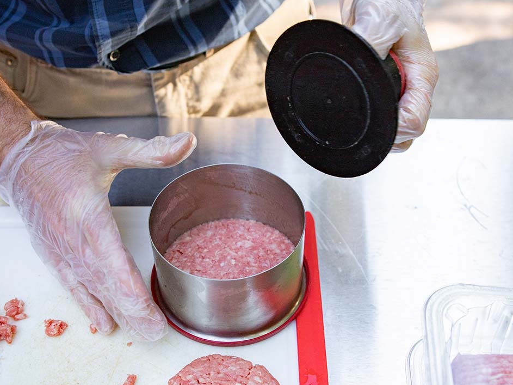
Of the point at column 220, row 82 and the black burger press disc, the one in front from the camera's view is the black burger press disc.
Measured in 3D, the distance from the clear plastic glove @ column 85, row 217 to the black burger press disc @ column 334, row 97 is 8 inches.
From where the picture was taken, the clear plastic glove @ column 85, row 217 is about 25 inches away.
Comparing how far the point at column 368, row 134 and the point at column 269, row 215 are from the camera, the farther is the point at column 269, row 215.
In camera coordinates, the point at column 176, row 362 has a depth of 25 inches.
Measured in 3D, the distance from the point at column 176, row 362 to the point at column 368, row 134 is 9 inches.
